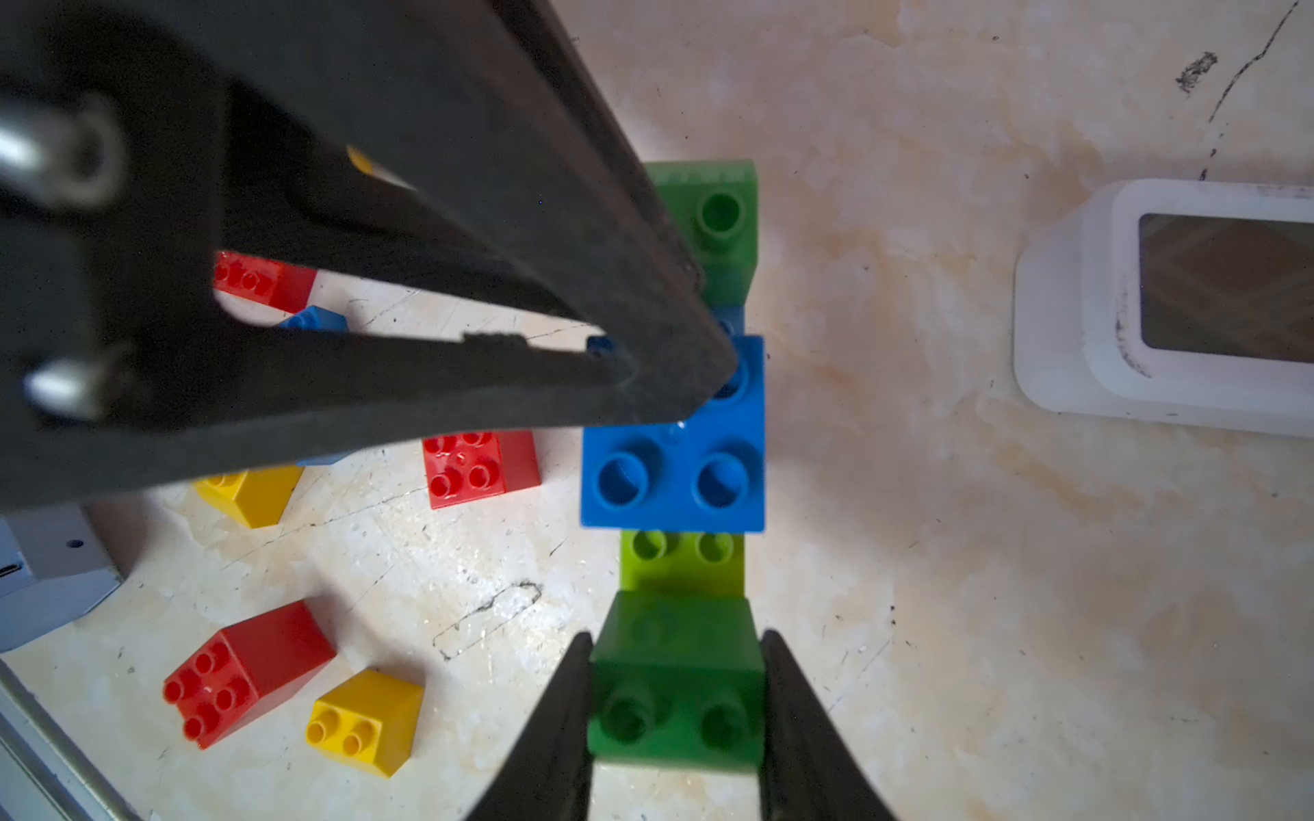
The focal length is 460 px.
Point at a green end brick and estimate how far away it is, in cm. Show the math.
Location: (677, 654)
Edges: (593, 675), (764, 685)
Span in the image = √((764 - 593)² + (685 - 675)²) = 171 px
Physical span ≈ 3.1 cm
Depth = focal length × physical span / span in the image = 460 × 3.1 / 171 = 8.3 cm
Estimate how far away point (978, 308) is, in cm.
20.6
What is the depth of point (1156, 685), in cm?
18.5
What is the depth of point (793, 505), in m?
0.20
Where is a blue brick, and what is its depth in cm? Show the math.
Location: (677, 477)
Edges: (583, 434), (764, 434)
Span in the image = 764 - 583 = 181 px
Physical span ≈ 3.1 cm
Depth = focal length × physical span / span in the image = 460 × 3.1 / 181 = 7.9 cm
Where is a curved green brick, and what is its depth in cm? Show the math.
Location: (668, 562)
Edges: (620, 561), (744, 566)
Span in the image = √((744 - 620)² + (566 - 561)²) = 124 px
Physical span ≈ 2.9 cm
Depth = focal length × physical span / span in the image = 460 × 2.9 / 124 = 10.8 cm
